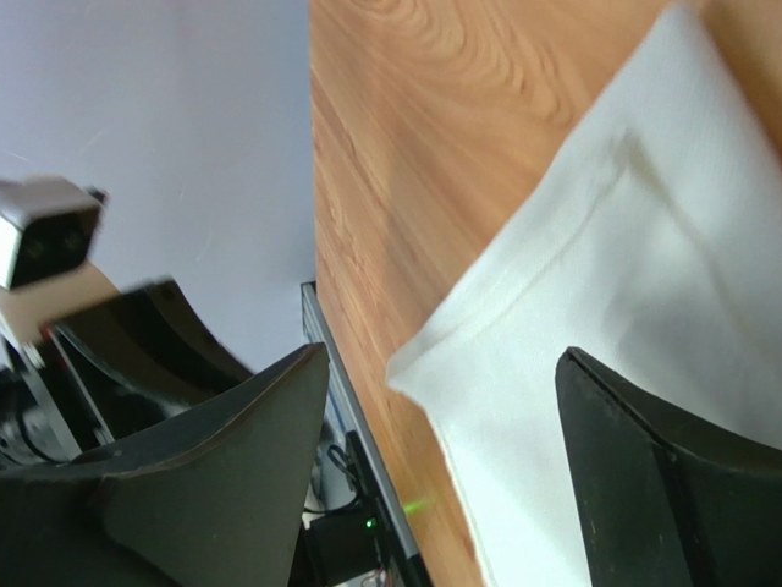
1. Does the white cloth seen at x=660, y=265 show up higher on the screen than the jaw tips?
Yes
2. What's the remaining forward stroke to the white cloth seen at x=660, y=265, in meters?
0.013 meters
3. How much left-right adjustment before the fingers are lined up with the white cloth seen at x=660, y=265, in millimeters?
Right by 59 millimeters
